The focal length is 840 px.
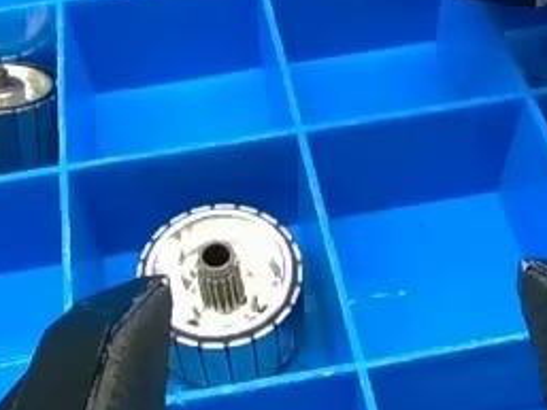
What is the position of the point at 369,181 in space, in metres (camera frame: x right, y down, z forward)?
(0.022, -0.005, 0.198)

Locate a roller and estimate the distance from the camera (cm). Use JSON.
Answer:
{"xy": [220, 287], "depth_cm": 16.7}

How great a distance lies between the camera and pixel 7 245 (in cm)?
19.1

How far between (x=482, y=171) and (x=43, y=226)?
103 millimetres

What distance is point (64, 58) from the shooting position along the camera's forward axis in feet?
0.66

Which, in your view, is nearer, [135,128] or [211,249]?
[211,249]

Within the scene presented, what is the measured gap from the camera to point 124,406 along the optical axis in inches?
3.11

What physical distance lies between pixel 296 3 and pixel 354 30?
20 millimetres

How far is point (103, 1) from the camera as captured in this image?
21.2 centimetres

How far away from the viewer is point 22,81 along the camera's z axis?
8.18 inches

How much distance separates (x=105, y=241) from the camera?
0.643 feet

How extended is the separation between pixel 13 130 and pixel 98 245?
0.111 feet

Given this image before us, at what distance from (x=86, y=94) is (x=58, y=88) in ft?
0.08

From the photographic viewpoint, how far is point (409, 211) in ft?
0.68

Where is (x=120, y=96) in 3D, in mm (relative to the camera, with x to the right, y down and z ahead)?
(-43, -30, 234)

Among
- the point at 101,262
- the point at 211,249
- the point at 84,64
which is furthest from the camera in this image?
the point at 84,64

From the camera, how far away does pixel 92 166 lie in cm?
17.8

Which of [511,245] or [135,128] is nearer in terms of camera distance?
[511,245]
